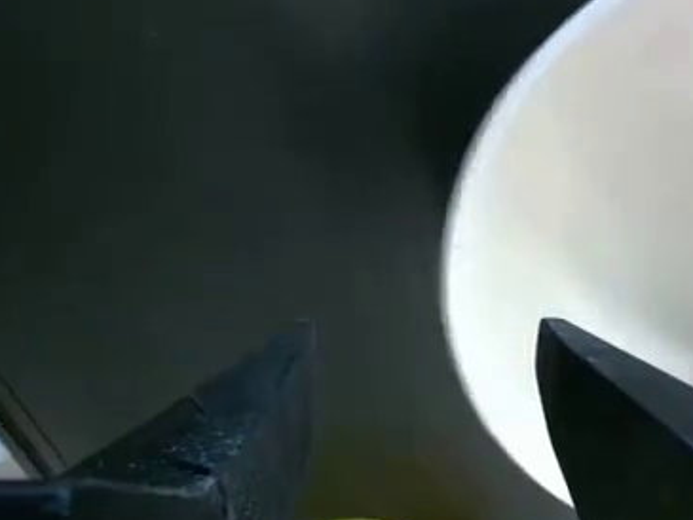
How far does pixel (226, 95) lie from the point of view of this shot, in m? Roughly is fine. 0.21 metres
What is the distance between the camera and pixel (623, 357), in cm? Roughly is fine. 9 centimetres
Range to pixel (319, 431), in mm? 241 millimetres
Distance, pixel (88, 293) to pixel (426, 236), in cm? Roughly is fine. 13 centimetres
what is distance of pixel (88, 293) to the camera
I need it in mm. 239 millimetres
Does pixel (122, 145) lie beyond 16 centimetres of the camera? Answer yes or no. Yes
